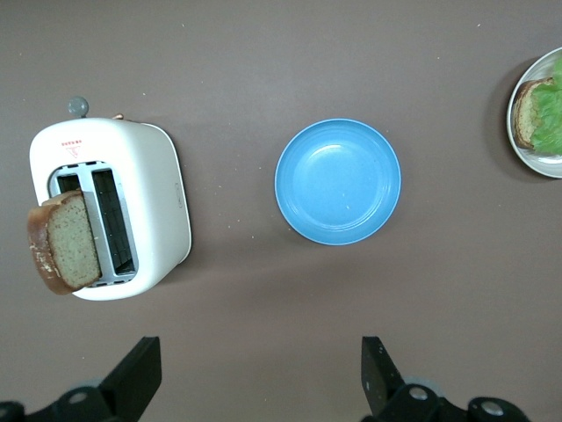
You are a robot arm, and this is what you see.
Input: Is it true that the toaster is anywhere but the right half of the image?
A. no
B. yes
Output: B
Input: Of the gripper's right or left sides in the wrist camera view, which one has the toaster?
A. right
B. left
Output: B
